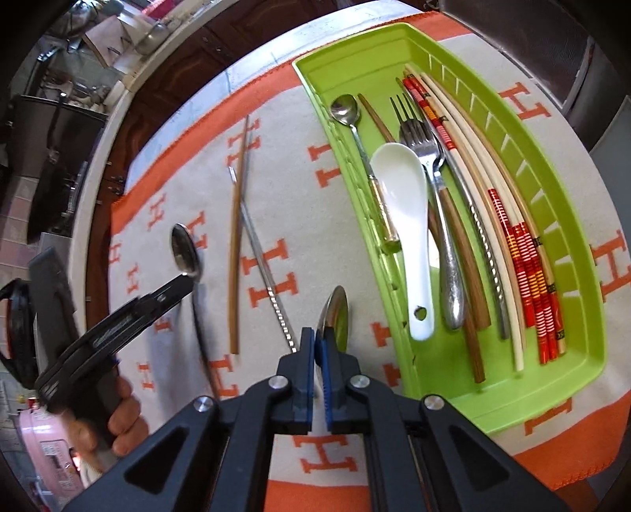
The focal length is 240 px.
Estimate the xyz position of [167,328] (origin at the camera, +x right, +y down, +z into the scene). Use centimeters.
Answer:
(-16.9, 6.4, 23.0)

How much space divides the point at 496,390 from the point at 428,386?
0.045 meters

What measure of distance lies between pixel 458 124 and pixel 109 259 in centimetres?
54.3

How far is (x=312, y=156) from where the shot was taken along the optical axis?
0.177 meters

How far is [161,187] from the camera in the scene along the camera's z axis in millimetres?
280

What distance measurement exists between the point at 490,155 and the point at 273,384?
177 millimetres

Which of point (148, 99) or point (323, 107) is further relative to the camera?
point (148, 99)

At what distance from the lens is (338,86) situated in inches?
6.89

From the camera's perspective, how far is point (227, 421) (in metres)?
0.061

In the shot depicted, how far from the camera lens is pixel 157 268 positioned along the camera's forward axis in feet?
0.829

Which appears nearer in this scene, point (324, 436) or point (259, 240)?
point (324, 436)

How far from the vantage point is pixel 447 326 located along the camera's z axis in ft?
0.399

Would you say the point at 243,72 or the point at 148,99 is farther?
the point at 148,99

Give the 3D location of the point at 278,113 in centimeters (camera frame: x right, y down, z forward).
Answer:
(-3.8, -15.7, 20.1)

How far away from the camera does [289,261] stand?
0.172m

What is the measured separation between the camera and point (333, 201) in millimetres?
164

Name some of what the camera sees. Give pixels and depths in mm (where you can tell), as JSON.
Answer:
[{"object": "green tray", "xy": [509, 398]}, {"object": "steel spoon", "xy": [335, 315], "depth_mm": 125}]

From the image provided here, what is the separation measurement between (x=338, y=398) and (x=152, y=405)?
1.060ft
